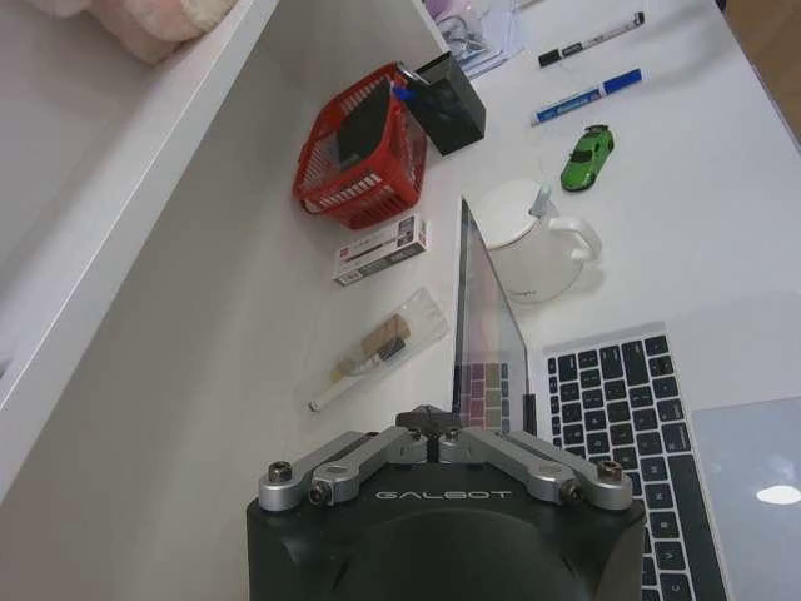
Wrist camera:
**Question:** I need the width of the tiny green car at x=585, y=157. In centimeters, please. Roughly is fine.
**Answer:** 4 cm

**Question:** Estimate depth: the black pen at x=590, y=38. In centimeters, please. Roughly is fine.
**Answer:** 70 cm

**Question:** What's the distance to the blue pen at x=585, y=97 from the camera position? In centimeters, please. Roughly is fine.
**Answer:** 62 cm

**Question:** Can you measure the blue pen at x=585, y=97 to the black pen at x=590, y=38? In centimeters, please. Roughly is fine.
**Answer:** 14 cm

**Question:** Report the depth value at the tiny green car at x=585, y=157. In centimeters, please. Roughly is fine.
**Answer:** 55 cm

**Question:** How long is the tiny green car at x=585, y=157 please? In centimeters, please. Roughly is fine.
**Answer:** 8 cm

